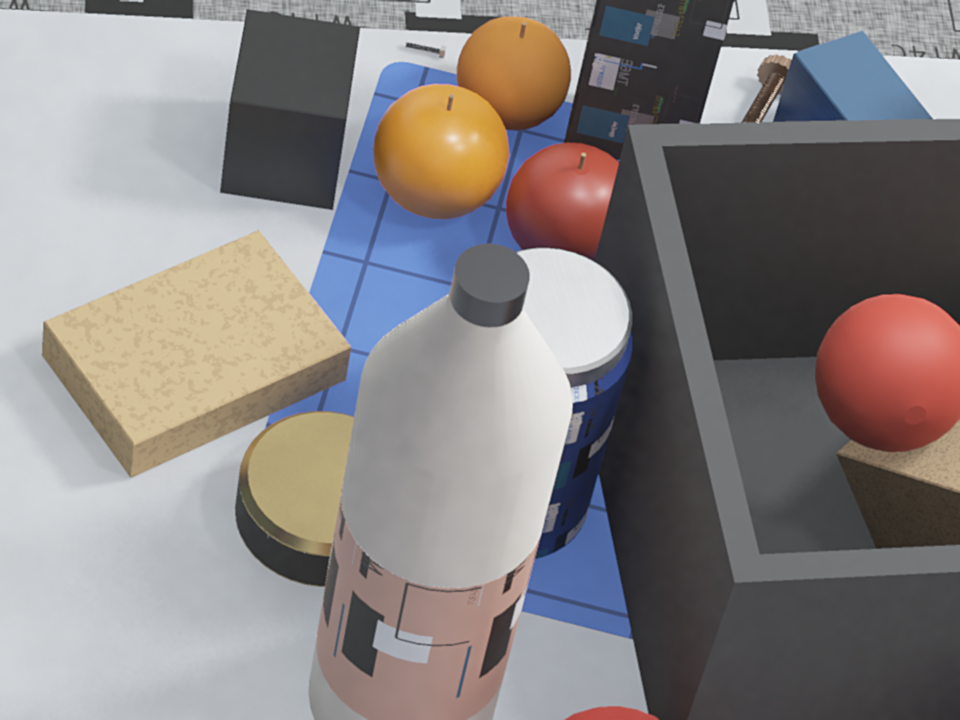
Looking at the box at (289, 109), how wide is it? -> 0.06 m
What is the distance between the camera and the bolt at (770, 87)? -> 1.77 m
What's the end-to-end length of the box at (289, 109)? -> 0.10 m
